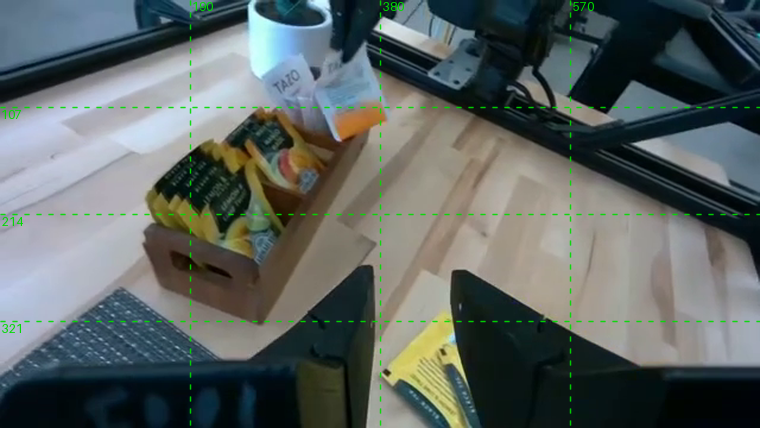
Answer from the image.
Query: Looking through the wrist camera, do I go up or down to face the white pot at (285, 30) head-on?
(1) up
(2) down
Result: 1
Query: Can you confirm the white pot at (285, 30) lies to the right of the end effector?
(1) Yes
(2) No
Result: 2
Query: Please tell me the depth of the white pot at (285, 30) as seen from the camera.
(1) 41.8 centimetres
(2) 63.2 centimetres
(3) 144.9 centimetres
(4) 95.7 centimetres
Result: 1
